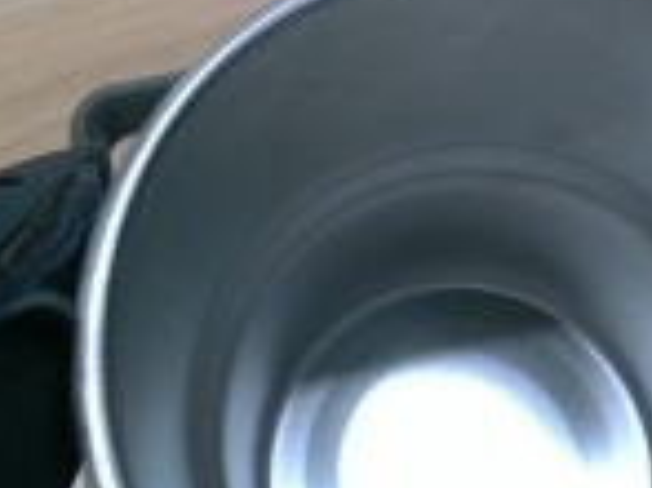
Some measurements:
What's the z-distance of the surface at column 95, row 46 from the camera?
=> 24.7 cm
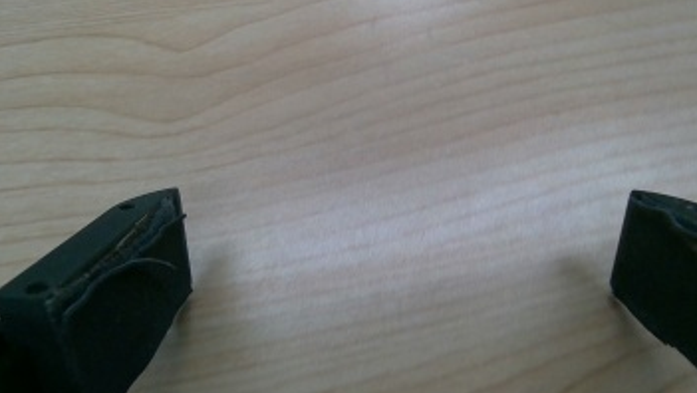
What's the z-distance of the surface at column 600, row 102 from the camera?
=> 11.7 cm
